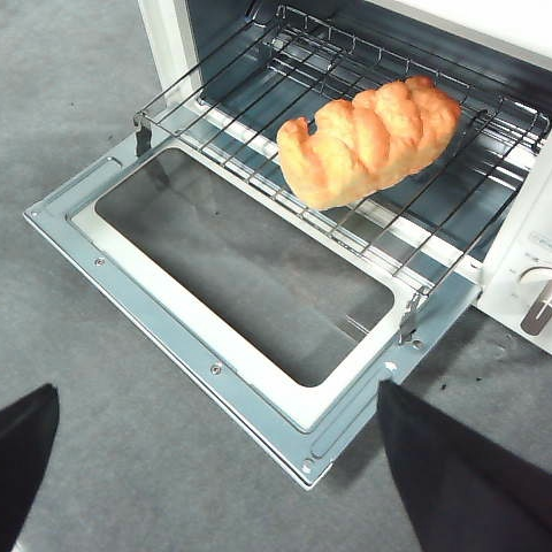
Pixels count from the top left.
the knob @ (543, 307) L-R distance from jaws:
right by 6 inches
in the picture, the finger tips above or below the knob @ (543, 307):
below
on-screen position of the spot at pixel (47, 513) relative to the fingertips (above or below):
below
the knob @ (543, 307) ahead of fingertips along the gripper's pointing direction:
5 inches
